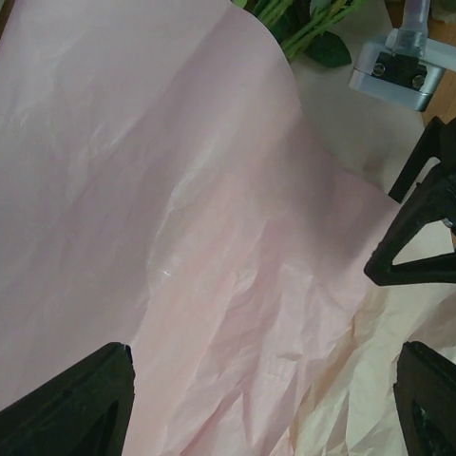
Operator: Relative to my gripper, is the pink paper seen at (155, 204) on the left or the right?
Robot: left
Operator: The pink paper: how far in front of the fingers, along the direction the hand points? Answer in centimetres. Spell it out.
Robot: fourteen centimetres
